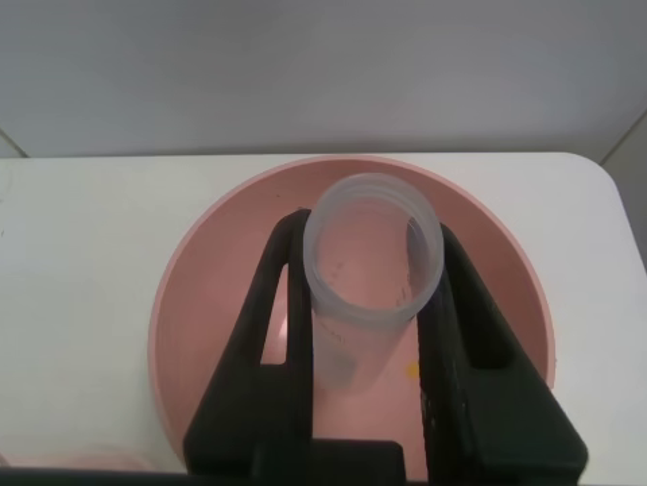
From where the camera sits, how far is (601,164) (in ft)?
1.04

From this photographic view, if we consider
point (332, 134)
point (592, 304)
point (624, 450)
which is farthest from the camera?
point (332, 134)

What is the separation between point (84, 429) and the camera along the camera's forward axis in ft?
0.71

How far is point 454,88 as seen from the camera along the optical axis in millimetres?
246

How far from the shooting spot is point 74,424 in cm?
21.7

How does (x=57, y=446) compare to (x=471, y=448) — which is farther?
(x=57, y=446)

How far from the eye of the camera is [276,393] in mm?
73

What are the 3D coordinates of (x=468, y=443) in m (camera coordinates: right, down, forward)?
(0.022, 0.031, 0.067)

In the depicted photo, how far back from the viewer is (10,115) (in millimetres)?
257

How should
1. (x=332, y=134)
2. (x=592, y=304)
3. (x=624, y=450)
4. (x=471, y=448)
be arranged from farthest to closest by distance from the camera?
(x=332, y=134)
(x=592, y=304)
(x=624, y=450)
(x=471, y=448)

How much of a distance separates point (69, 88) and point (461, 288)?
0.24 m

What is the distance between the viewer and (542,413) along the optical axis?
0.07 m

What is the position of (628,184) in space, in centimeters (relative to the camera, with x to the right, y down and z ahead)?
(24.1, -4.6, 34.3)

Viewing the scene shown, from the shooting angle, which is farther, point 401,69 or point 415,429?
point 401,69

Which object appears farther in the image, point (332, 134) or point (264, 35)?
point (332, 134)

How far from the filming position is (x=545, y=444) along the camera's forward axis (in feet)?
0.21

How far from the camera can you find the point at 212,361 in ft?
0.61

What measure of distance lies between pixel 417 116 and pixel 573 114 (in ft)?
0.32

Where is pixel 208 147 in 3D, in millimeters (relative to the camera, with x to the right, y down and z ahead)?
(-75, -62, 286)

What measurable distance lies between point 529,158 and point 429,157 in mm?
65

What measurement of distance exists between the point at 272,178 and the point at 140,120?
0.12 metres

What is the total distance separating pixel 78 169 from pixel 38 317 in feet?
0.33

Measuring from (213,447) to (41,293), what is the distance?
0.766ft
